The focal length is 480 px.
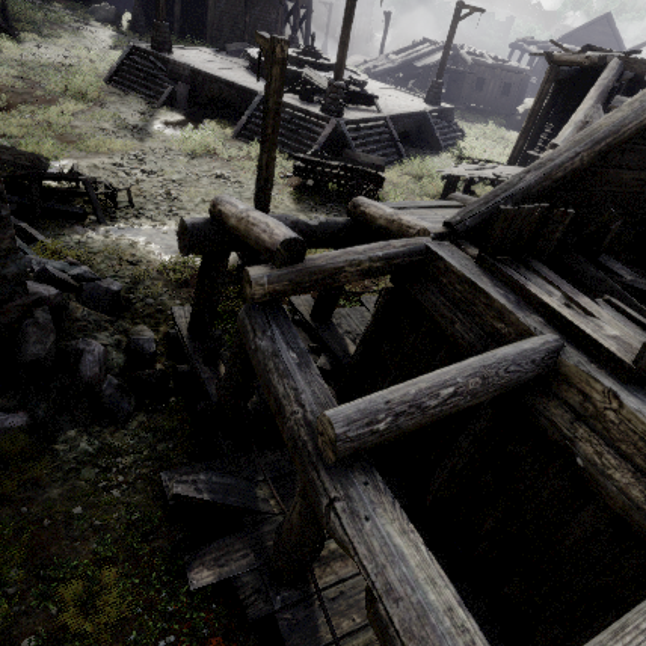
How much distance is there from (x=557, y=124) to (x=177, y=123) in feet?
56.5

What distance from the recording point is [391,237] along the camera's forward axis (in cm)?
735

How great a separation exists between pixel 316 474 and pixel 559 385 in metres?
2.45

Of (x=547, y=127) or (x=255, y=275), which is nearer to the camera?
(x=255, y=275)

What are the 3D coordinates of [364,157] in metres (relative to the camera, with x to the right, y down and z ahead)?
(1.50, -5.83, 17.30)

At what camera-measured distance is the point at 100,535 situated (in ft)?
18.0

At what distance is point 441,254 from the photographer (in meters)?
5.84

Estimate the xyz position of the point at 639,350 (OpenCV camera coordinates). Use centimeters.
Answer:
(274, 24, 405)

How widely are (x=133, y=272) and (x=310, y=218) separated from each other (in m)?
5.96

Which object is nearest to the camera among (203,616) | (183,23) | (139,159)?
(203,616)

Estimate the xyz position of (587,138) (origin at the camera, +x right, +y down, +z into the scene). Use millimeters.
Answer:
(3498, -2430, 6319)

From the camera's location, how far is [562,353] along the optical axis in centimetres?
450

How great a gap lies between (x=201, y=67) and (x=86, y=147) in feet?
31.7

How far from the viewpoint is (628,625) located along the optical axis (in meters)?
2.62

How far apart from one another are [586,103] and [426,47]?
29.3 meters

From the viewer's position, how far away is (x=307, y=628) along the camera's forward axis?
4938 mm

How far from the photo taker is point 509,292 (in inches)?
208

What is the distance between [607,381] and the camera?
4131 millimetres

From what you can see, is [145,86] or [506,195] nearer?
[506,195]

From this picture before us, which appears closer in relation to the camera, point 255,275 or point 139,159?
point 255,275

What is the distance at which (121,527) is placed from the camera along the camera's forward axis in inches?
217

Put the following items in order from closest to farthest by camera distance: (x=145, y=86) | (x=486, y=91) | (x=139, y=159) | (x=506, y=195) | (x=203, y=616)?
(x=203, y=616)
(x=506, y=195)
(x=139, y=159)
(x=145, y=86)
(x=486, y=91)

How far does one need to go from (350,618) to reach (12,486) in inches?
163
